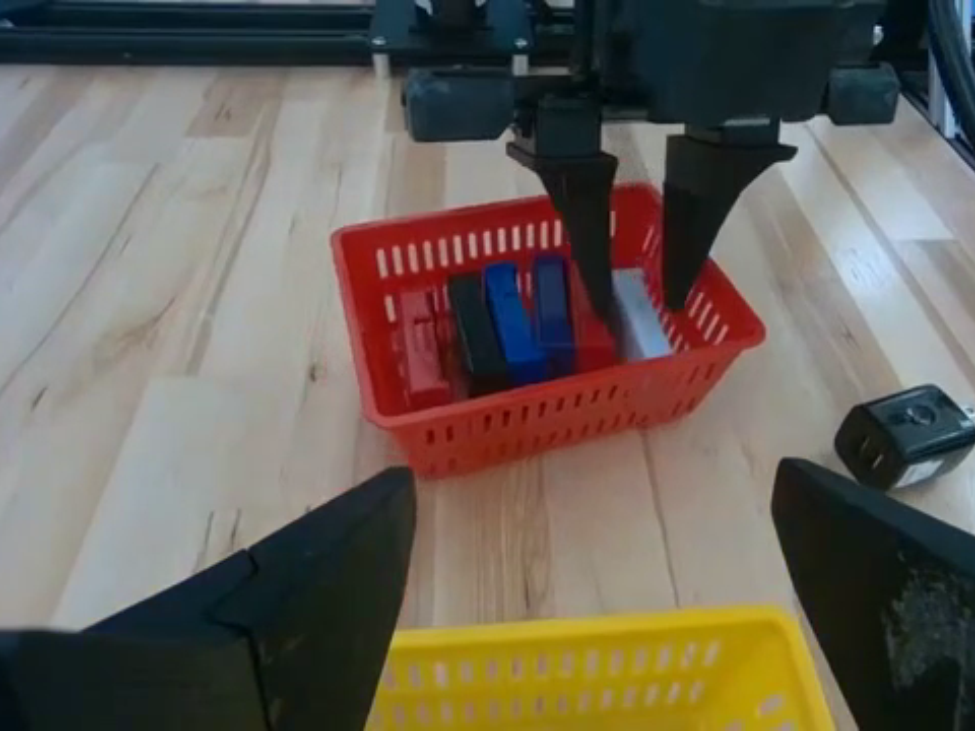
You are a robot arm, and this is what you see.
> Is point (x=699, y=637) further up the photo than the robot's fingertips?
no
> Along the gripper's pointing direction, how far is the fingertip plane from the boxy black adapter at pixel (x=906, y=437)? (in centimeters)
about 13.4 centimeters
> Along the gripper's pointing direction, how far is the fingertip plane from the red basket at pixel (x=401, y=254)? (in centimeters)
about 19.7 centimeters
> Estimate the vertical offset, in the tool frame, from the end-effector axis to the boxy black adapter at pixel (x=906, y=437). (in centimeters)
down 5.5 centimeters
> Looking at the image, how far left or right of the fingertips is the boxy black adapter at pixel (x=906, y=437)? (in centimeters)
right 13.1 centimeters
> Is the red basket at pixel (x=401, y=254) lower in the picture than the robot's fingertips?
no
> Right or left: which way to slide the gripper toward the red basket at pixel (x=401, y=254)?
left
